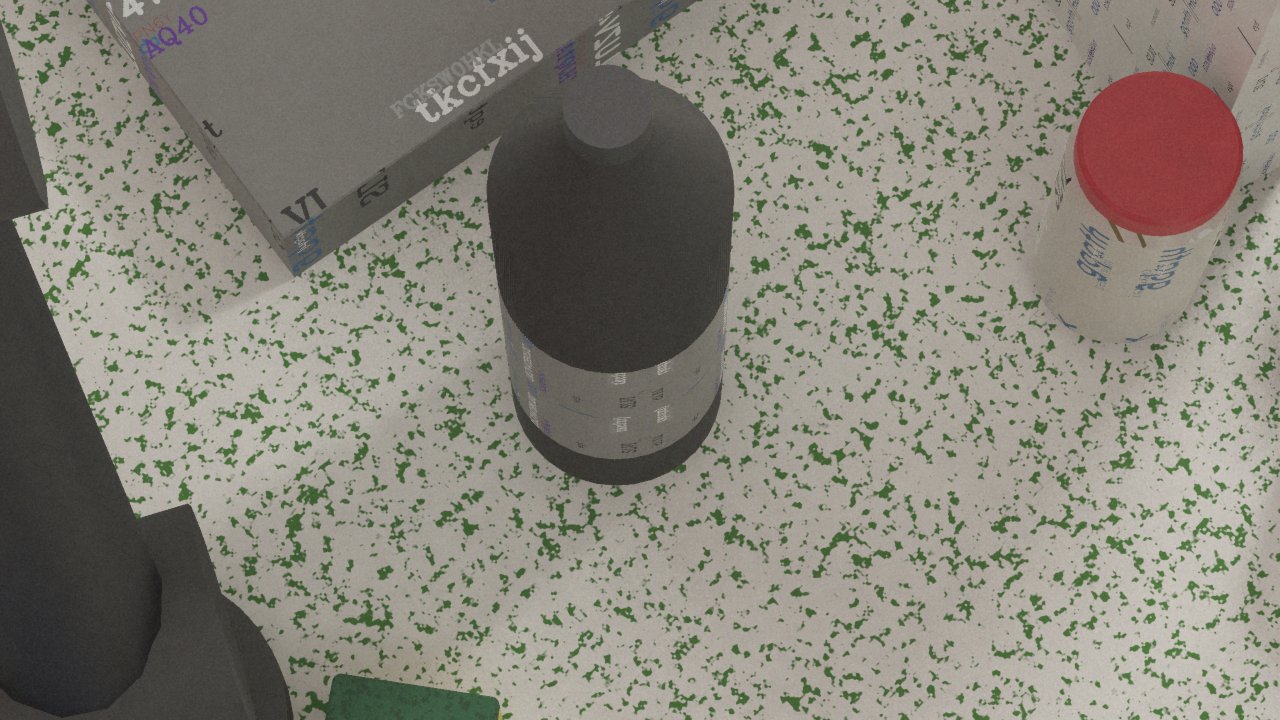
How far is the jar @ [1137, 206] from where the picture was taken, in feet? Reply in plain English. The camera's distance to the jar @ [1137, 206] comes out to 4.3 feet.
Find the real distance, not the image one, between the spot at [531, 360] and the bottle @ [613, 273]. Give it in feet. Reply in plain English. As the crow flies, the spot at [531, 360] to the bottle @ [613, 273] is 0.4 feet.
In this image, which is closer: the spot at [1134, 14] or the bottle @ [613, 273]? Reply in plain English. Out of the spot at [1134, 14] and the bottle @ [613, 273], closest to the camera is the bottle @ [613, 273].
distance camera the spot at [839, 717]
Give it in feet. Reply in plain English. The depth of the spot at [839, 717] is 4.6 feet.
How far does the jar @ [1137, 206] sit from the spot at [820, 454], in feet? Reply in plain English. From the spot at [820, 454] to the jar @ [1137, 206] it is 0.6 feet.
How much distance separates the camera from the spot at [820, 454], in feet? Reply in plain English. The distance from the camera to the spot at [820, 454] is 4.7 feet.
What depth does the camera see the spot at [628, 693] at, in feet? Reply in plain English. The camera sees the spot at [628, 693] at a depth of 4.6 feet.
Measure how far the spot at [628, 693] and the spot at [311, 272] are from each other. Give it in feet. Reply in plain English. The distance separating the spot at [628, 693] and the spot at [311, 272] is roughly 0.7 feet.
